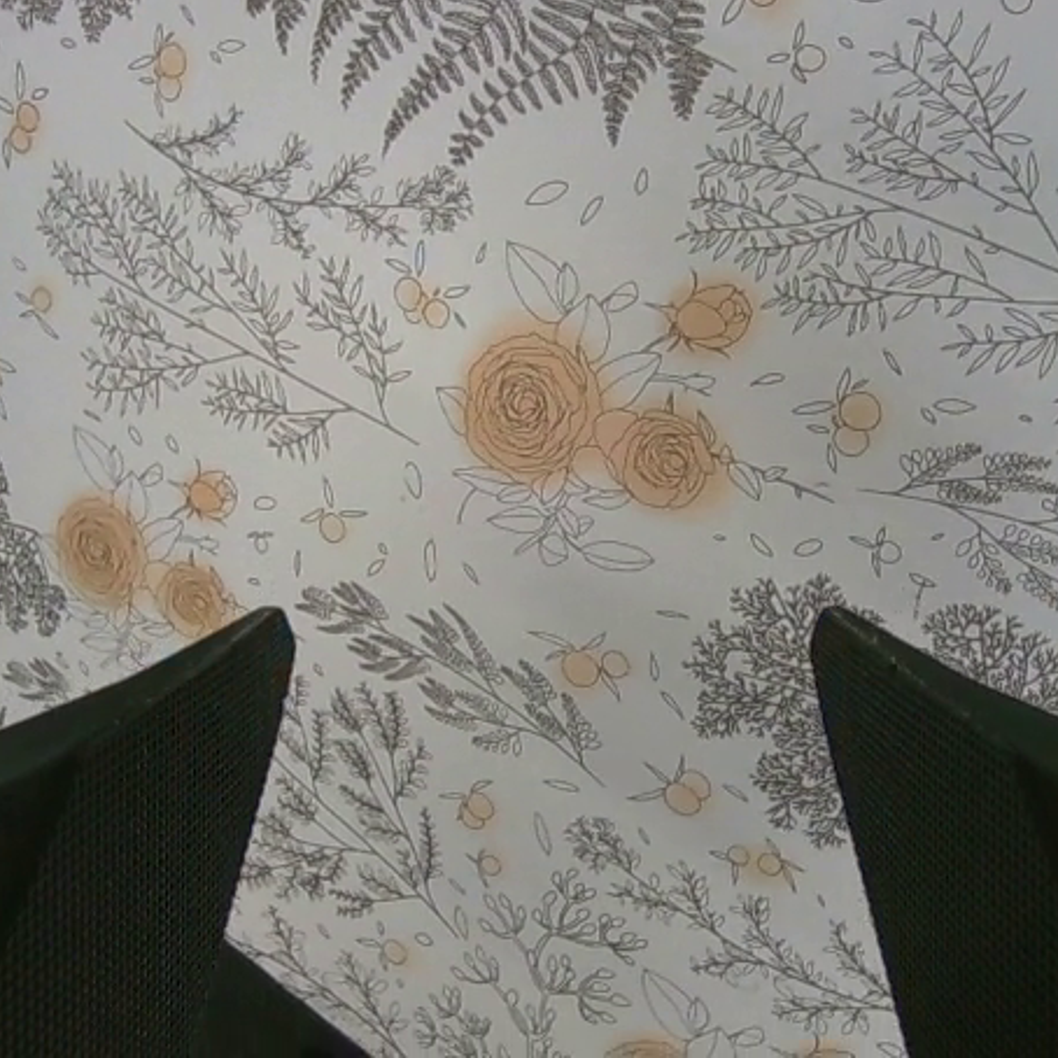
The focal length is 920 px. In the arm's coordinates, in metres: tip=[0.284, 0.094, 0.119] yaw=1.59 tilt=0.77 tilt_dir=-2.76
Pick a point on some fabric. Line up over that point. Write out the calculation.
Fabric: at (544, 313)
Going straight down, the gripper lands at: (684, 518)
Offset right in the image ≈ -0.040 m
Offset up in the image ≈ 0.055 m
Image right, in the arm's axes = (cos(yaw), sin(yaw)) = (cos(1.59), sin(1.59)) = (-0.019, 1.000)
Image up, in the arm's axes = (-sin(yaw), cos(yaw)) = (-1.000, -0.019)
Move = offset right · image right + offset up · image up = -0.040 · (-0.019, 1.000) + 0.055 · (-1.000, -0.019) = (-0.054, -0.041) m
New position = tip + move = (0.284, 0.094) + (-0.054, -0.041) = (0.230, 0.053) m
Distance to move = √((-0.054)² + (-0.041)²) = 0.068 m
Lined up already (within 0.02 m)? 0.068 ≥ 0.02, so no
